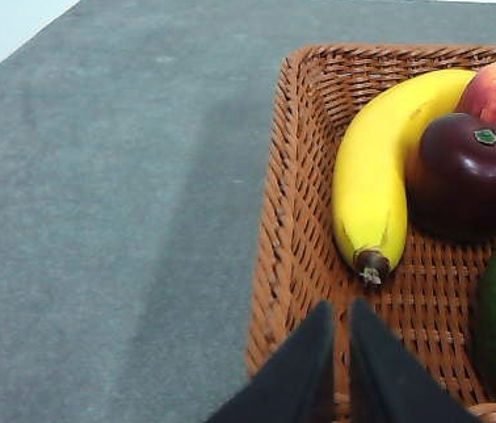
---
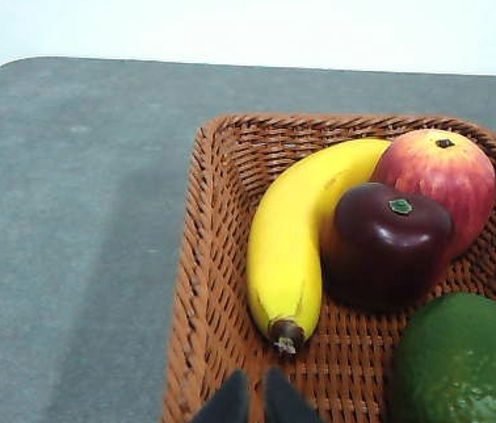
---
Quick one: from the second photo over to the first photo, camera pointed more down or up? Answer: down
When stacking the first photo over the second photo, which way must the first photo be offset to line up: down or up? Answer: down
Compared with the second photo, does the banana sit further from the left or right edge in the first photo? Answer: left
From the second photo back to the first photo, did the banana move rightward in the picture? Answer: yes
